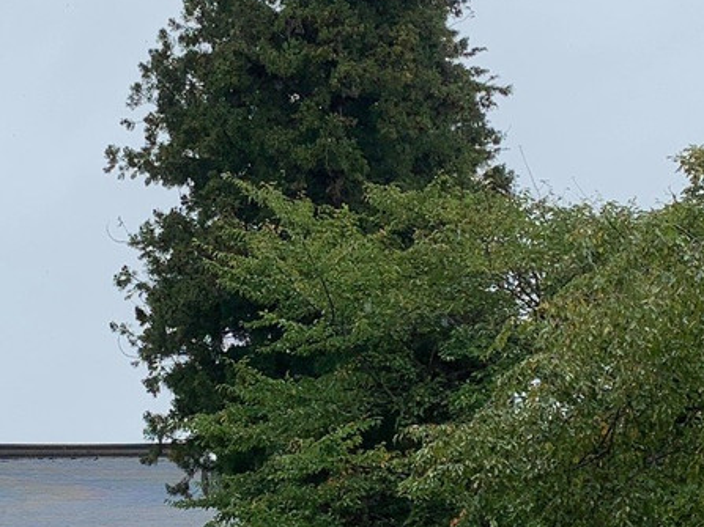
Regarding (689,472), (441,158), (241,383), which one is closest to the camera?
(689,472)

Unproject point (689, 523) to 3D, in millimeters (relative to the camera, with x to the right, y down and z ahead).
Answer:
(2306, 1792, 9922)

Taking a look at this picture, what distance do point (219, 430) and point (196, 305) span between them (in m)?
3.50

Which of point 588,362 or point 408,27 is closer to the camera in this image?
point 588,362

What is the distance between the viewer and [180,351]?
21391 millimetres

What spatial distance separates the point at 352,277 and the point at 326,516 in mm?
2717

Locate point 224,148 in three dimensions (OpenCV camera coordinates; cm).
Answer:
(-195, -176, 2123)

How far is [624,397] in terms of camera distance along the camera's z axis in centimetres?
958

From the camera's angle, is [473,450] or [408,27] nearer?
[473,450]

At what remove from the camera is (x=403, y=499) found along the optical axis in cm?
1585

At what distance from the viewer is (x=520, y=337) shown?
13814mm

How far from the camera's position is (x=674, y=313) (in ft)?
29.1

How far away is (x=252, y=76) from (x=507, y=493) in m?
11.5

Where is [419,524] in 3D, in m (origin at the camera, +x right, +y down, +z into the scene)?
(0.73, 2.86, 15.42)

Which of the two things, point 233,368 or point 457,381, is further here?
point 233,368

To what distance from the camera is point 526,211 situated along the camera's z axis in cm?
1569

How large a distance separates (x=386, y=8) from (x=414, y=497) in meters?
10.6

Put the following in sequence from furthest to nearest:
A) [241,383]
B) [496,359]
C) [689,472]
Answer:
[241,383], [496,359], [689,472]

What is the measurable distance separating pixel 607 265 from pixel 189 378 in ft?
34.4

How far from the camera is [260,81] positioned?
69.5 ft

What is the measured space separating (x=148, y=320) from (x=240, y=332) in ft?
5.62

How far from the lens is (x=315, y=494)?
15.6 metres

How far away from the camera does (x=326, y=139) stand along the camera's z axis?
2031cm
